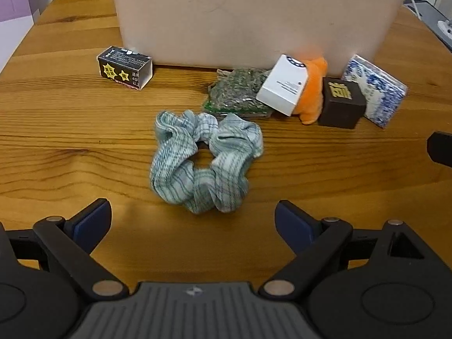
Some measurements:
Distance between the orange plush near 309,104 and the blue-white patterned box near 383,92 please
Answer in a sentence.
I get 77 mm.

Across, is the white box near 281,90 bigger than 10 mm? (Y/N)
Y

